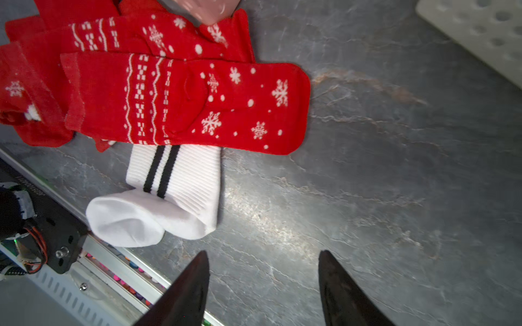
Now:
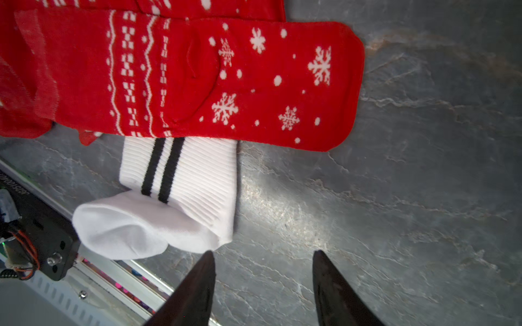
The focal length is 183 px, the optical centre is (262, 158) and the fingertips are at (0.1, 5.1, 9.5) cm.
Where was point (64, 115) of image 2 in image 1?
[88, 127]
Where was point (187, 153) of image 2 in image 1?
[181, 157]
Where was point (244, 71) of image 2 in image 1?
[225, 96]
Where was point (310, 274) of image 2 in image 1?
[280, 258]
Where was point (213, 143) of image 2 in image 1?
[202, 149]
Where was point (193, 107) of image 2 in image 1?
[188, 122]
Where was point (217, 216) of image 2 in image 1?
[204, 207]
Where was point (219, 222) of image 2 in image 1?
[205, 211]
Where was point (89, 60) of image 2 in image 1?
[111, 88]
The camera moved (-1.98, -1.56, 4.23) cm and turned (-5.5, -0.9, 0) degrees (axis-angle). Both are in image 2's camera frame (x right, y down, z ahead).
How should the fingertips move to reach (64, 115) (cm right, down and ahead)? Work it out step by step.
Match in image 1: (88, 127)
Lens distortion: small
Corrected for the turn = (88, 127) rotated by (5.5, 0.9, 0) degrees = (90, 109)
Shift in x = 90 - 64 = 26 px
Pixels from centre = 90 - 262 = -172 px
Depth = (focal length × move right - pixels from centre × move ahead) / shift = (183 × (-1.98) - (-172) × 4.23) / 26 = (-362.34 - (-727.56)) / 26 = 365.22 / 26 = 14.0 cm
Right of the camera ≈ -15.2 cm
Down from the camera ≈ -3.1 cm
Offset = (right, down, depth) - fingertips = (-15.2, -3.1, 14.0) - (0.1, 5.1, 9.5) = (-15.3, -8.2, 4.5) cm
If I closed now, would that point be between the fingertips? no
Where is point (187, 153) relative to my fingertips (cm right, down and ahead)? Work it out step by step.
Match in image 1: (181, 157)
Lens distortion: small
Corrected for the turn = (181, 157) rotated by (5.5, 0.9, 0) degrees = (184, 139)
Shift in y = 139 - 153 = -14 px
Pixels from centre = 139 - 158 = -19 px
Depth = (focal length × move down - pixels from centre × move ahead) / shift = (183 × (-1.56) - (-19) × 4.23) / (-14) = (-285.48 - (-80.37)) / (-14) = -205.11 / (-14) = 14.7 cm
Right of the camera = (x - centre x) × depth / focal length = (187 - 262) × 14.7 / 183 = -6.0 cm
Down from the camera = (y - centre y) × depth / focal length = (153 - 158) × 14.7 / 183 = -0.4 cm
Offset = (right, down, depth) - fingertips = (-6.0, -0.4, 14.7) - (0.1, 5.1, 9.5) = (-6.1, -5.5, 5.2) cm
If I closed now, would that point be between the fingertips? no
